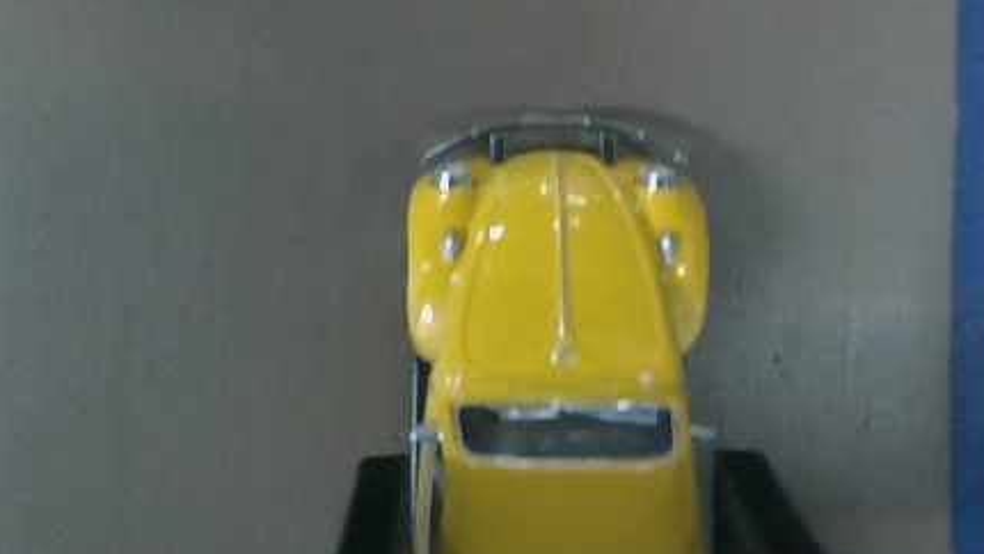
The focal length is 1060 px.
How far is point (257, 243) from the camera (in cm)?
18.6
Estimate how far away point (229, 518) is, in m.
0.184
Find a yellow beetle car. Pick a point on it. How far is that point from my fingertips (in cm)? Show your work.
Where the fingertips would meet: at (559, 524), depth ≈ 16.0 cm
Yellow beetle car: at (554, 230), depth ≈ 15.8 cm
Forward = object depth - fingertip depth = 15.8 - 16.0 = -0.2 cm
Right of the fingertips ≈ -0.1 cm
Down from the fingertips ≈ -4.5 cm
Total distance = √(forward² + right² + down²) = √((-0.2)² + (-0.1)² + (-4.5)²) = 4.5 cm
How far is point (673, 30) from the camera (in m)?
0.188
